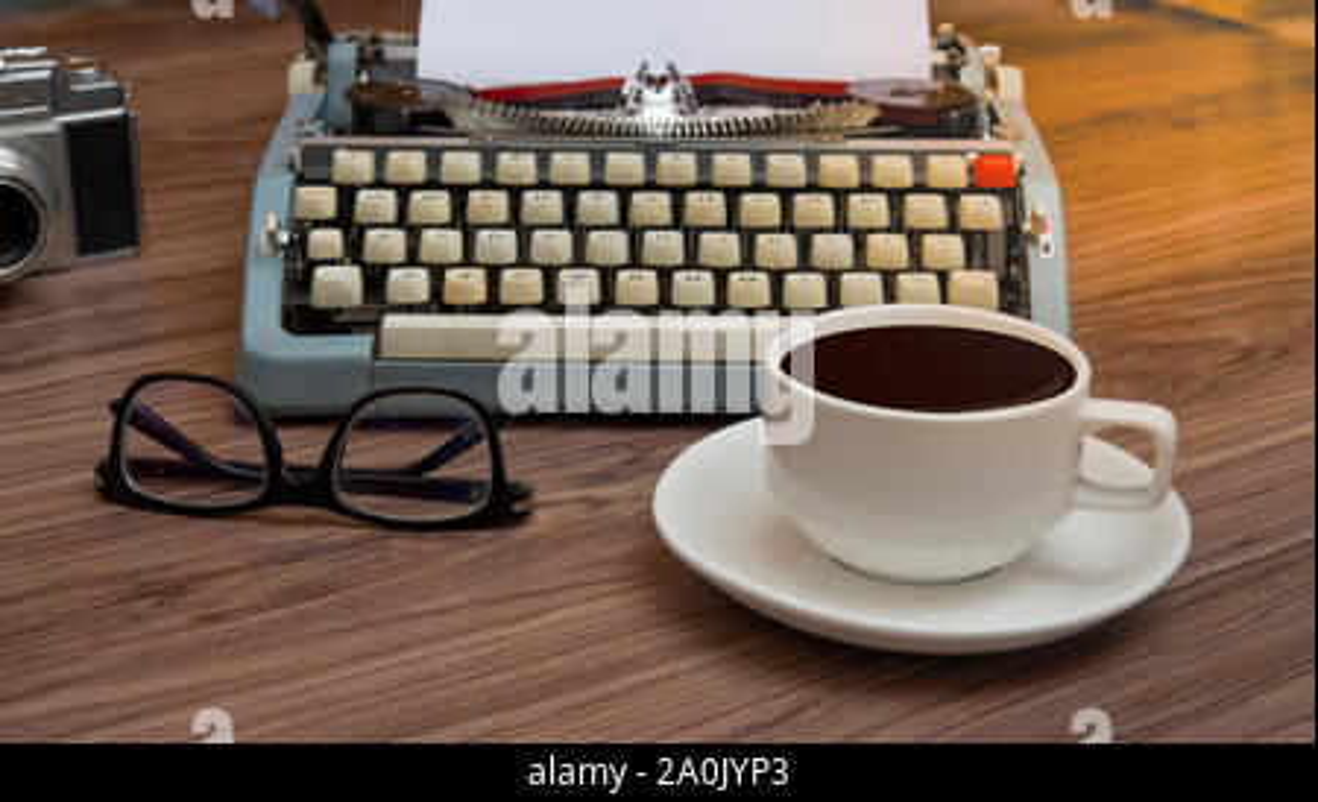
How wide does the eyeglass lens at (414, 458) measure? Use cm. 5 centimetres
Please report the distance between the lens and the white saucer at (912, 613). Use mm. 713 millimetres
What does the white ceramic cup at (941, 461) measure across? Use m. 0.08 metres
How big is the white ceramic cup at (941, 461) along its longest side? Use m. 0.11 metres
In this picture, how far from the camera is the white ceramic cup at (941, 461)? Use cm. 70 centimetres
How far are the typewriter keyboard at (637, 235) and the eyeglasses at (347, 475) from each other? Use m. 0.16 metres
